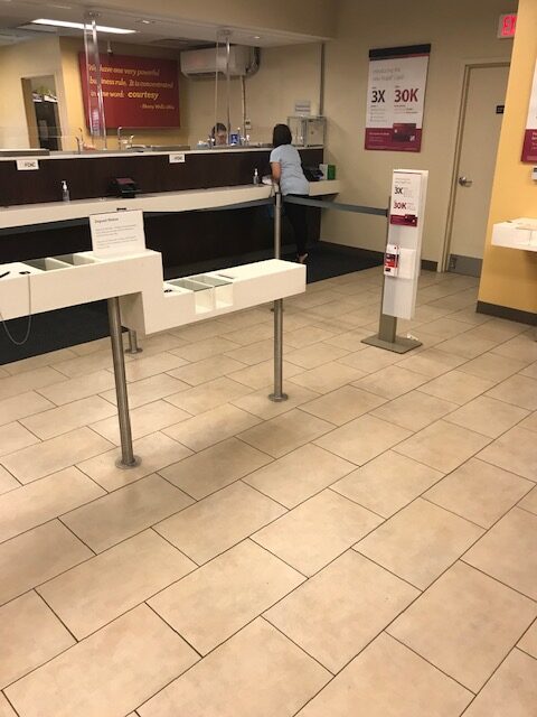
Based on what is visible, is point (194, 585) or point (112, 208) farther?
point (112, 208)

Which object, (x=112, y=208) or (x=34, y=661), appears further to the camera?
(x=112, y=208)

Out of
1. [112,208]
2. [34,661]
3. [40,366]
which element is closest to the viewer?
[34,661]

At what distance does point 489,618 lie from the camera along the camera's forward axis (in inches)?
80.8

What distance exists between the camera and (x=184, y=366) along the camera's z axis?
13.6 ft

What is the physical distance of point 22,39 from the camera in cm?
807

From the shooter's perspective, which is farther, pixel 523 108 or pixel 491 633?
pixel 523 108

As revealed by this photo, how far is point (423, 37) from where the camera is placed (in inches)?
242

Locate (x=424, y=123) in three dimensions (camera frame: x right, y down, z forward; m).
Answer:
(1.69, -2.54, 6.37)

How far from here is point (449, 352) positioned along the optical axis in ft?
14.5

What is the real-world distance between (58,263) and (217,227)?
13.5ft

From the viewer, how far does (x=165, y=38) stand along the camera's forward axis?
25.2 feet

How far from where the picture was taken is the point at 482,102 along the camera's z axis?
5.95 meters

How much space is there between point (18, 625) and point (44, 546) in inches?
16.4

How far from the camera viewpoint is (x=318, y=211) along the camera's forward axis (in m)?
7.61

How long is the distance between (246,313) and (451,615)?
3620 mm

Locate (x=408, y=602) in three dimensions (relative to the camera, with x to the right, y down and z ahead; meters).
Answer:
(0.51, 0.88, 2.12)

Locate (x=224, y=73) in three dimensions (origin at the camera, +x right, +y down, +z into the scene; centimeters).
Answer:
(-61, -395, 815)

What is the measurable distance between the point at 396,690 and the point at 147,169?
5.01 m

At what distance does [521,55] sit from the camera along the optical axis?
14.6ft

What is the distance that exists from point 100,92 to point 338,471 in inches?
193

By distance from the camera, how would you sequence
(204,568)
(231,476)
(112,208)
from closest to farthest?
(204,568) < (231,476) < (112,208)

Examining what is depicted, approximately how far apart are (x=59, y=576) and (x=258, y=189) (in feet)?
16.1
